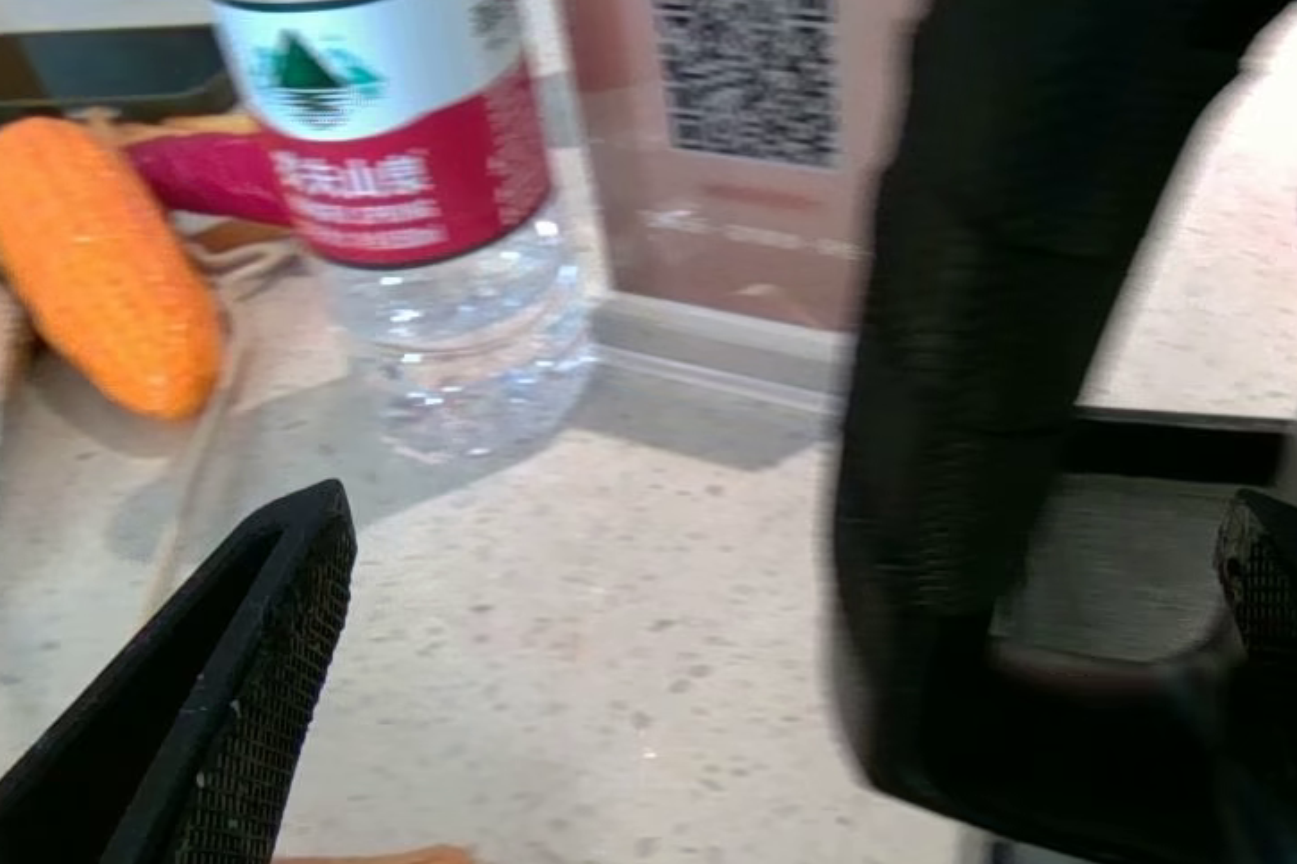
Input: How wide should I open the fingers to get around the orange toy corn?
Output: 1.8 in.
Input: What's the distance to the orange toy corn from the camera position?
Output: 12.7 in.
